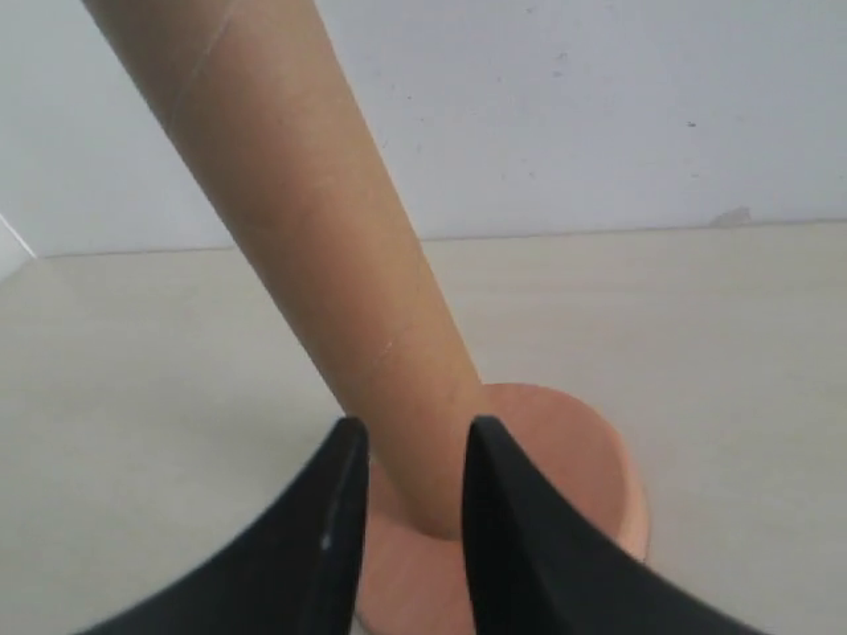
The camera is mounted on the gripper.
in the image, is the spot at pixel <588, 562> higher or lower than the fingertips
Lower.
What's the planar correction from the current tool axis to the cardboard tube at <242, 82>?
38 millimeters to the left, 64 millimeters up.
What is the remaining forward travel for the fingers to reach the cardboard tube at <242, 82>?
Around 51 millimeters.
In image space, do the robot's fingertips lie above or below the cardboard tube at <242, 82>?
Below.
